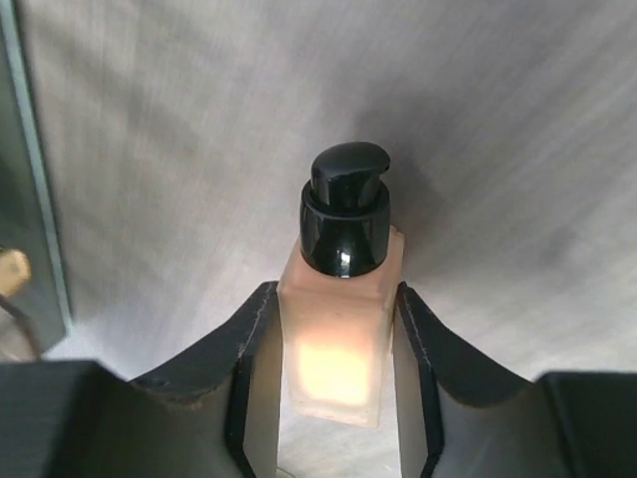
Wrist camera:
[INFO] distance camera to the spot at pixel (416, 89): 11.7 centimetres
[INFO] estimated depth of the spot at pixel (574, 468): 3.6 centimetres
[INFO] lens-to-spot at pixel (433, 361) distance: 8.6 centimetres
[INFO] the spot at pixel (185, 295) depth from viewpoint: 25.9 centimetres
